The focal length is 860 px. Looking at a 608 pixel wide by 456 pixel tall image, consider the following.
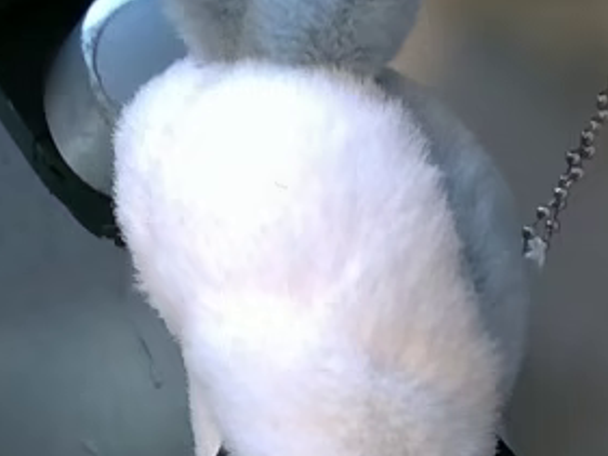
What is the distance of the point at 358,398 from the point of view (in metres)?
0.075

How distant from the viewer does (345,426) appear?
7.6 centimetres

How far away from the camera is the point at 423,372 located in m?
0.077

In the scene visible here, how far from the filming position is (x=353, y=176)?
0.251 ft

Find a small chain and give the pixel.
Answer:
(606, 113)

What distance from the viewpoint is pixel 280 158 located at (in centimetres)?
7.6

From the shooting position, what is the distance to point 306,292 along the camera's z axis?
0.076 meters

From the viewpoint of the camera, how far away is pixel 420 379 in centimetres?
7.7
